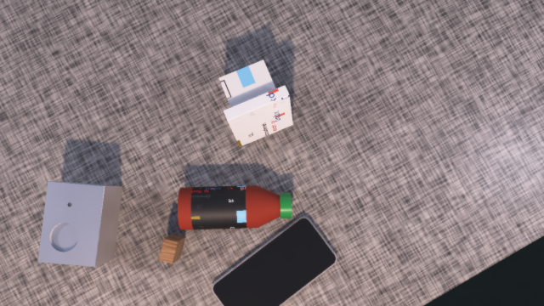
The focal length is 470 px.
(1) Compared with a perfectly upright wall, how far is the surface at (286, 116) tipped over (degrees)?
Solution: 16
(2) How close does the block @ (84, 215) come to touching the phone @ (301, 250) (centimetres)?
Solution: 12
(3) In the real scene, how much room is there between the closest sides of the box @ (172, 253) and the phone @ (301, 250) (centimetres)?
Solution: 5
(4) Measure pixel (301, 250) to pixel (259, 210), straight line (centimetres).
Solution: 8
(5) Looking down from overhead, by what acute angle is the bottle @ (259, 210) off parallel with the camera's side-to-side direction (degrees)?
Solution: 2
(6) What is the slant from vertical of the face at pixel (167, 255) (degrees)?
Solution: 90
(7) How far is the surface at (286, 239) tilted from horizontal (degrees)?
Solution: 0
